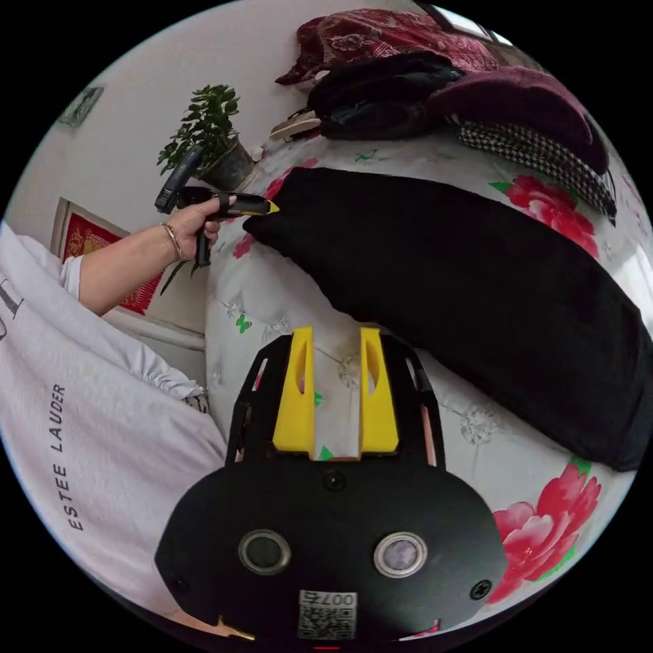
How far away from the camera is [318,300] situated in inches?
9.53

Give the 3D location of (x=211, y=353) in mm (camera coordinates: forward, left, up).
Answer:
(340, 231, -40)

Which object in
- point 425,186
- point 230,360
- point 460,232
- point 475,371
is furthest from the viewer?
point 230,360

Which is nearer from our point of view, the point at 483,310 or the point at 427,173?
the point at 483,310

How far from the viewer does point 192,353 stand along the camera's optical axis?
83.97 inches

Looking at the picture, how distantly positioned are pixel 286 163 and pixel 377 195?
554 mm

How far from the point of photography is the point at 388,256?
0.601ft

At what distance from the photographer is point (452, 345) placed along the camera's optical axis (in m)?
0.14

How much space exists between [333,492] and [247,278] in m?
0.38

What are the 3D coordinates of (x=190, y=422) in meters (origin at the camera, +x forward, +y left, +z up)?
(0.223, 0.203, -0.132)

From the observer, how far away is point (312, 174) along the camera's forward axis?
0.31 m

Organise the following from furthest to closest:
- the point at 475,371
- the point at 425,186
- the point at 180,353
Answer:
the point at 180,353 > the point at 425,186 > the point at 475,371

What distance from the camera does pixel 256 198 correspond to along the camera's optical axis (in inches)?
11.16

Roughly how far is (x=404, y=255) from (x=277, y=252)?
24.0cm

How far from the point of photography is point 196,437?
0.705 ft

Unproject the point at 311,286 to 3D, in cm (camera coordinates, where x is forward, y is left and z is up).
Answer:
(25.6, 2.1, 6.5)

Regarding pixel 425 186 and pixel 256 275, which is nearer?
pixel 425 186

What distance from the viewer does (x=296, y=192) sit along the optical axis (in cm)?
31.8

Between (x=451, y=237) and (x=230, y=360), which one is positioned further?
(x=230, y=360)

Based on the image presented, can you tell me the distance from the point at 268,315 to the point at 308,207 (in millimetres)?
192

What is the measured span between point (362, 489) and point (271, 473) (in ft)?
0.09

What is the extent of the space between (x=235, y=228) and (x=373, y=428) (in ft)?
2.10

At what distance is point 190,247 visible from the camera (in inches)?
10.17
